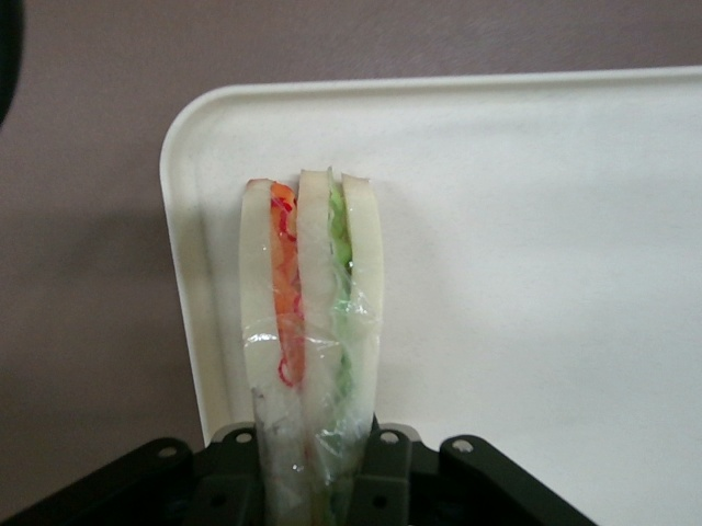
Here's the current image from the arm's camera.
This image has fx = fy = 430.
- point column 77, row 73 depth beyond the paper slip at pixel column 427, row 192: not found
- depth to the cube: not in view
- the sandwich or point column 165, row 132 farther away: point column 165, row 132
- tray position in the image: column 527, row 263
